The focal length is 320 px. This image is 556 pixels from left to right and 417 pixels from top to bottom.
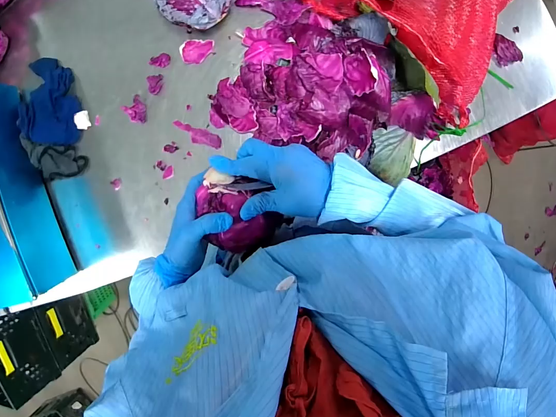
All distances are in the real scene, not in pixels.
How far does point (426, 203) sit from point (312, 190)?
0.465ft

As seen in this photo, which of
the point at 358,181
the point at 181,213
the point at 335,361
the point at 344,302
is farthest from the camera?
the point at 181,213

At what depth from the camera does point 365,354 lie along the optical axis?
0.20 metres

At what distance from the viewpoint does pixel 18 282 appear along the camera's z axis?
439 mm

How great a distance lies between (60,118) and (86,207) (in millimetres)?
199

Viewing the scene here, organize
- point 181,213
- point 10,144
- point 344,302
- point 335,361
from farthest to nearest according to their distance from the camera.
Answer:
1. point 10,144
2. point 181,213
3. point 344,302
4. point 335,361

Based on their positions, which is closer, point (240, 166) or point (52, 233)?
point (240, 166)

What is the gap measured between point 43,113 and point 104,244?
0.32 meters

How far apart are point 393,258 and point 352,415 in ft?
0.49

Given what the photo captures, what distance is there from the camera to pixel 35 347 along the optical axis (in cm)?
83.1

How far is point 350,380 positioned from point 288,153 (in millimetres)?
235

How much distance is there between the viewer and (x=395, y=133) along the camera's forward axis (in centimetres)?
53.8

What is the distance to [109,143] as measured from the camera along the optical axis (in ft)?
1.81

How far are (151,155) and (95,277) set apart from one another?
309mm

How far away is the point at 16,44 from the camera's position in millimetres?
527

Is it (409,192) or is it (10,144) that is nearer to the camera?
(409,192)

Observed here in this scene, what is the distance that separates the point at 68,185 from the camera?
0.57 metres

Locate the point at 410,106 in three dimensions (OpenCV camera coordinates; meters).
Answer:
(0.228, -0.164, 0.488)

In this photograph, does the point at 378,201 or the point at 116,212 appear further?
the point at 116,212

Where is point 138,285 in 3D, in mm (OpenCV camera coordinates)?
(-180, 103, 384)

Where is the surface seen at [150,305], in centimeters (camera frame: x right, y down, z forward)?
(-15.6, 12.4, 36.7)

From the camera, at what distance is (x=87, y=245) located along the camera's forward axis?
1.959 ft

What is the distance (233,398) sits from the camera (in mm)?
189
